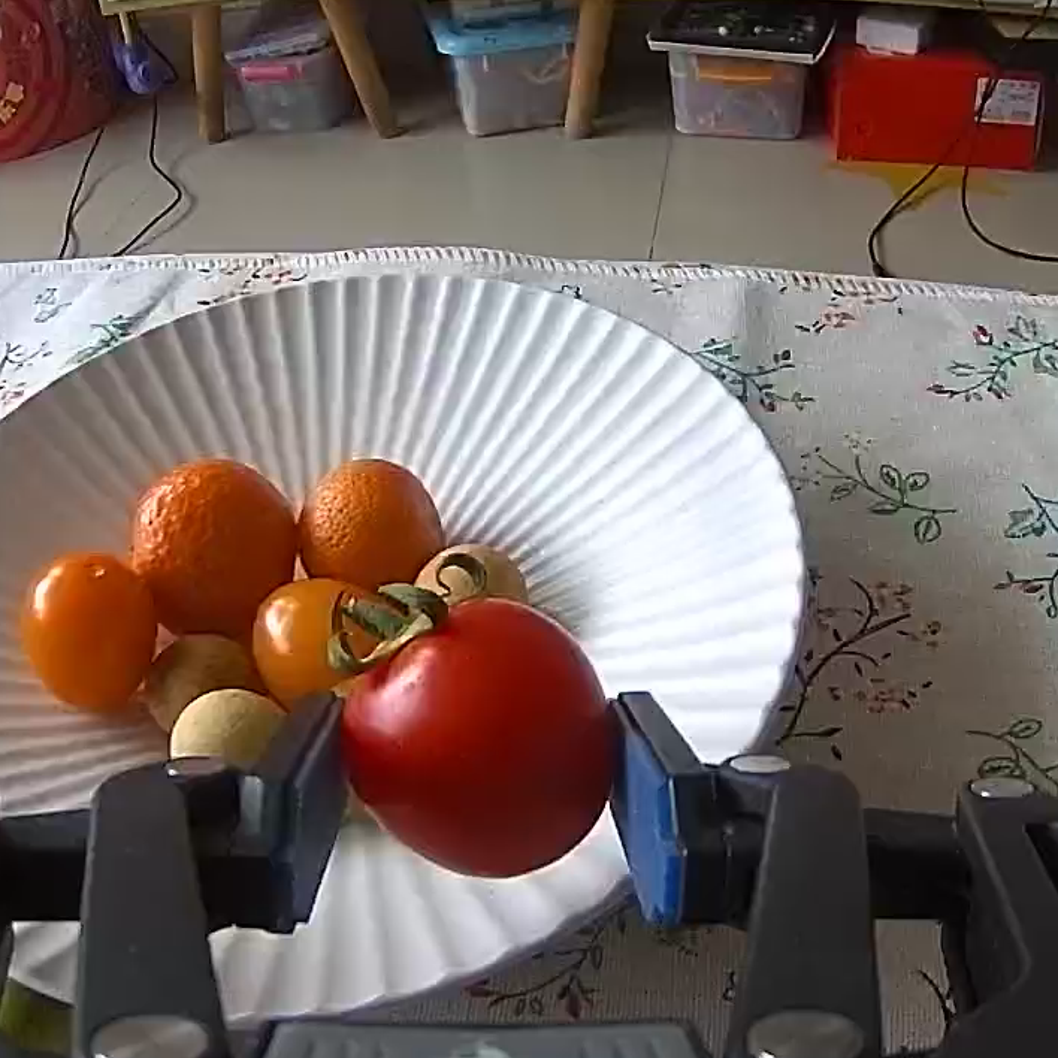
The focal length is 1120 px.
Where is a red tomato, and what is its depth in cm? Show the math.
Pixel: (475, 734)
Edges: (381, 826), (594, 669)
Apparent size = √((594 - 381)² + (826 - 669)²) = 265 px
Real size ≈ 3.2 cm
Distance = focal length × real size / apparent size = 1120 × 3.2 / 265 = 13.5 cm
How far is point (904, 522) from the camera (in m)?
0.270
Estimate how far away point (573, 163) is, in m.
1.165
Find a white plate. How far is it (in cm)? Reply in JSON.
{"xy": [634, 402], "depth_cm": 26.7}
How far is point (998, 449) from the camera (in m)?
0.284
